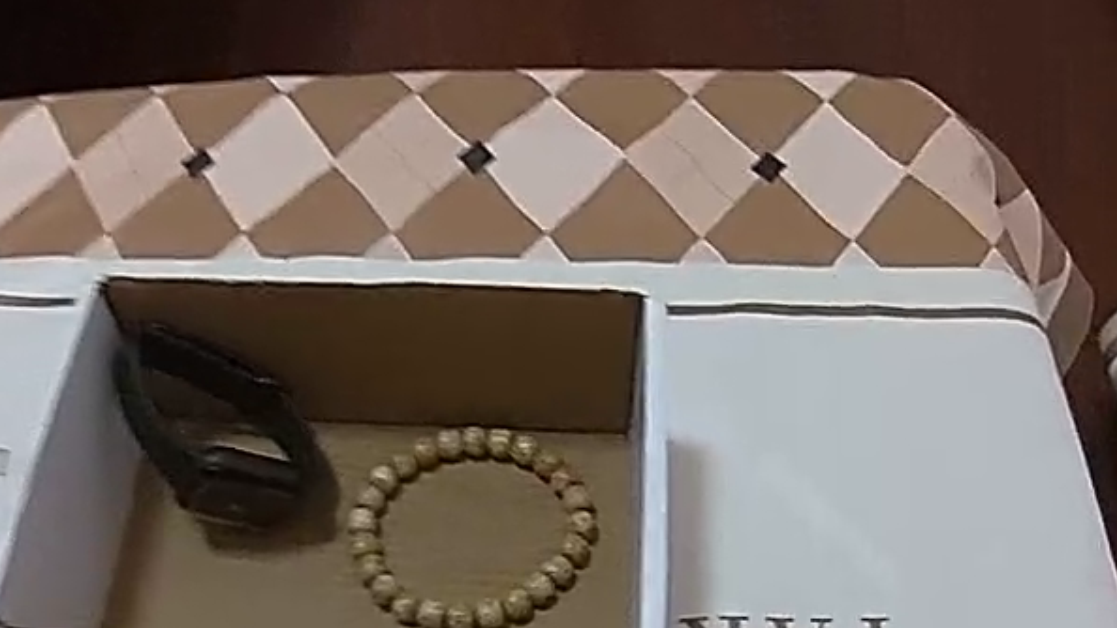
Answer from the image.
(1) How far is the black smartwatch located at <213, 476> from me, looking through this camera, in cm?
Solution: Somewhere near 33.9 cm.
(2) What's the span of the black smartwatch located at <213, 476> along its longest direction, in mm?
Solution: My estimate is 77 mm.
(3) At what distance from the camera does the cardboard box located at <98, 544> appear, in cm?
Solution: Looks like 34.8 cm.
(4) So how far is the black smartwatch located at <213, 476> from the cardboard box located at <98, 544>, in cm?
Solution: Somewhere around 5.1 cm.
